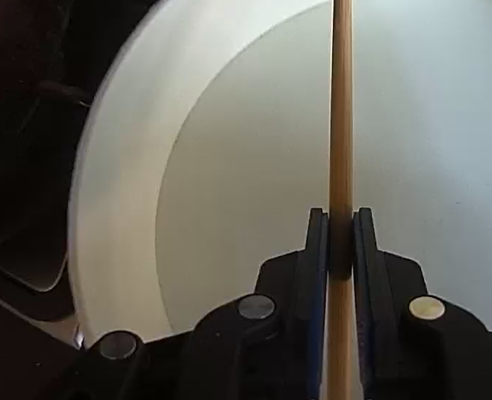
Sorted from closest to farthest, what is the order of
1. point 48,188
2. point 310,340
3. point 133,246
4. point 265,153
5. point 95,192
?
point 310,340 → point 95,192 → point 133,246 → point 265,153 → point 48,188

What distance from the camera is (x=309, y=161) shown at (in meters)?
0.20

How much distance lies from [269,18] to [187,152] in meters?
0.08

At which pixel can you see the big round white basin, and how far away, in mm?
(124,132), 176 mm

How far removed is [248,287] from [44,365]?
13.2 centimetres

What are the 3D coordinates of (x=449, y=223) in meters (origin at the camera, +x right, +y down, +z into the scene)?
(0.087, 0.013, 0.179)

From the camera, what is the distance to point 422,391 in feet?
0.23

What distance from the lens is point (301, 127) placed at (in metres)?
0.20

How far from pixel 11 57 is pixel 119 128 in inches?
2.58

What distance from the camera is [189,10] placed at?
0.598ft

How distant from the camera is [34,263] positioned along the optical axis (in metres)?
0.23

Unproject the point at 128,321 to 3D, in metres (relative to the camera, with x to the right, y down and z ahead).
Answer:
(-0.046, 0.047, 0.161)

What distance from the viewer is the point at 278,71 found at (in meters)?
0.22

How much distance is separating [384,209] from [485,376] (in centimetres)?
13.1

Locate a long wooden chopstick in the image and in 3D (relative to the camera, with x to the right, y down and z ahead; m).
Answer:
(341, 88), at (0.030, -0.035, 0.135)

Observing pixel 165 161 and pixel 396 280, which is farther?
pixel 165 161

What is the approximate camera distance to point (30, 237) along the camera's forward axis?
9.31 inches

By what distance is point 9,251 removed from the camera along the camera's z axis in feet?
0.78

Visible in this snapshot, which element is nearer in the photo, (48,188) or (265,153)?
(265,153)
